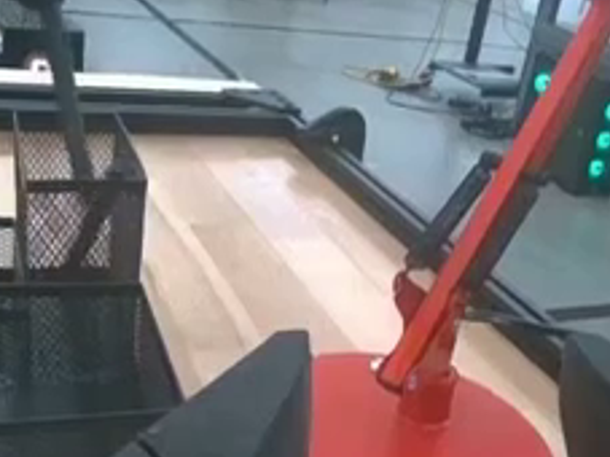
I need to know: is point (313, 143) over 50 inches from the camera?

No

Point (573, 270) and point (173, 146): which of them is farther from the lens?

Point (573, 270)

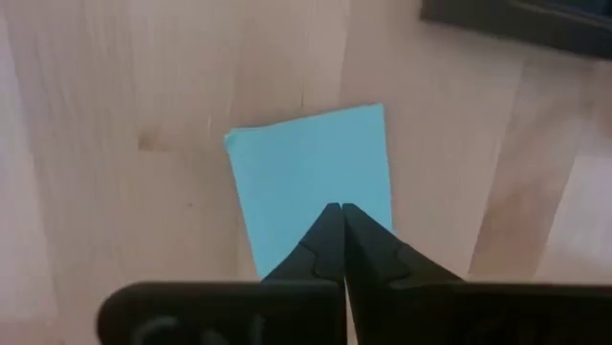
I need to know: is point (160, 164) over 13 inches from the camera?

No

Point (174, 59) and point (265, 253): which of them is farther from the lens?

Point (265, 253)

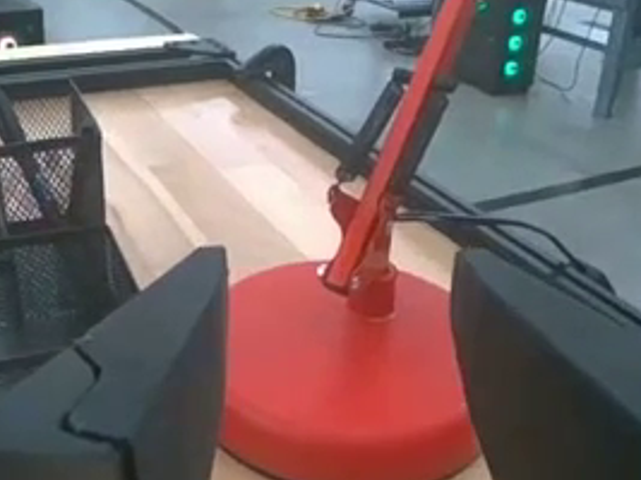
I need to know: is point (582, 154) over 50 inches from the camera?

Yes

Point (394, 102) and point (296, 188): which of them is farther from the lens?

Point (296, 188)

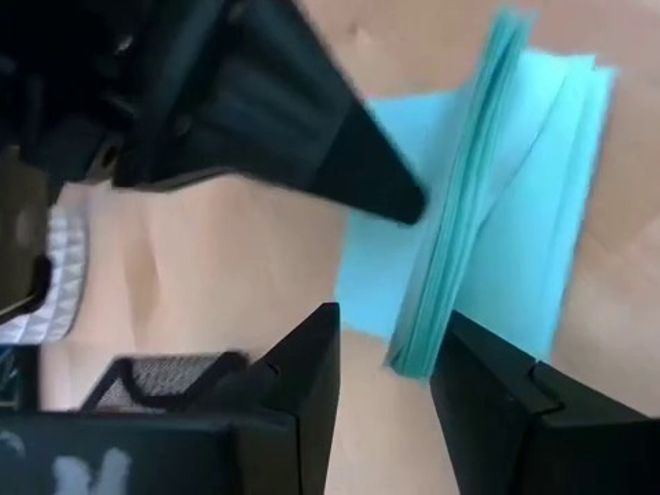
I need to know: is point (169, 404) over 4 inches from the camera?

Yes

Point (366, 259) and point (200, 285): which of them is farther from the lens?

Point (200, 285)

